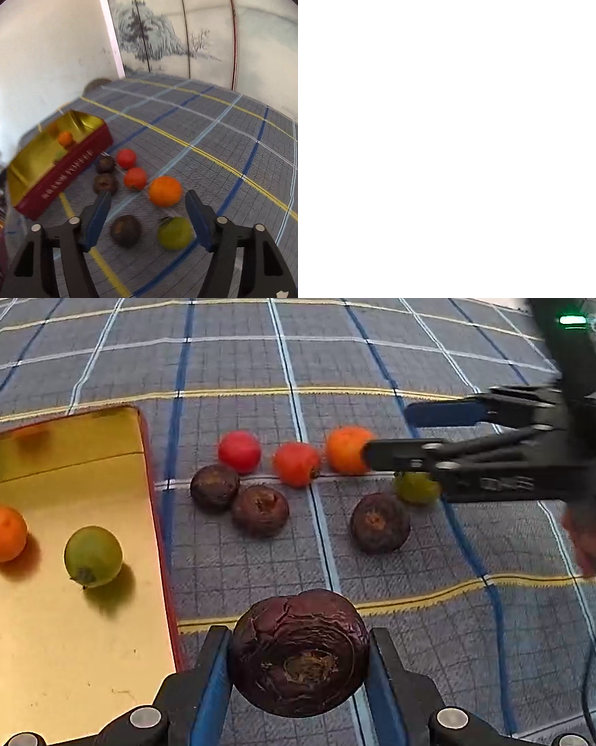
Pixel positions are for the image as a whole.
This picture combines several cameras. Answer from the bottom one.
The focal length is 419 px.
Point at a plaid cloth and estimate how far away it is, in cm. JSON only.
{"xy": [363, 354], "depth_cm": 43.5}
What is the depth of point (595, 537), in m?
0.196
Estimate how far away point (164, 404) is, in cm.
34.8
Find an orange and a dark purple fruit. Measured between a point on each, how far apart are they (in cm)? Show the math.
Orange: at (347, 451), depth ≈ 29.8 cm
Dark purple fruit: at (299, 654), depth ≈ 10.3 cm
Gap in the image plane ≈ 9.5 cm
Depth gap = 29.8 − 10.3 = 19.5 cm
Total distance = √(gap in the image plane² + depth gap²) = √(9.5² + 19.5²) = 21.7 cm
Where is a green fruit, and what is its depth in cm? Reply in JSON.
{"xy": [92, 557], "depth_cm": 21.8}
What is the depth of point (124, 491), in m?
0.285
